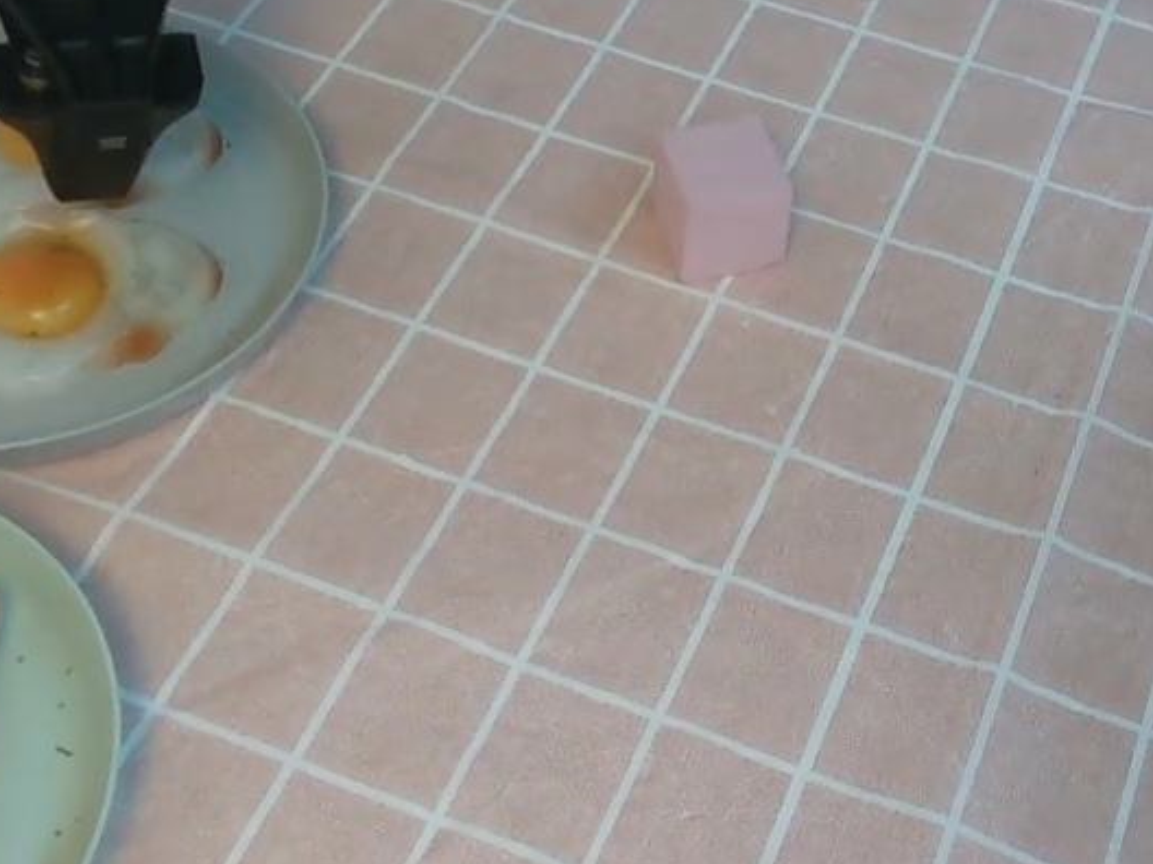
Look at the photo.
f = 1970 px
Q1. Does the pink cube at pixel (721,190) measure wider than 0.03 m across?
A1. yes

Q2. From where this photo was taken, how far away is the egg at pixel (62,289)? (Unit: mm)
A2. 611 mm

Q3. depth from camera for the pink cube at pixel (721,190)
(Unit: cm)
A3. 63 cm

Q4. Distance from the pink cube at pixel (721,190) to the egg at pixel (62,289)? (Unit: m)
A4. 0.21 m

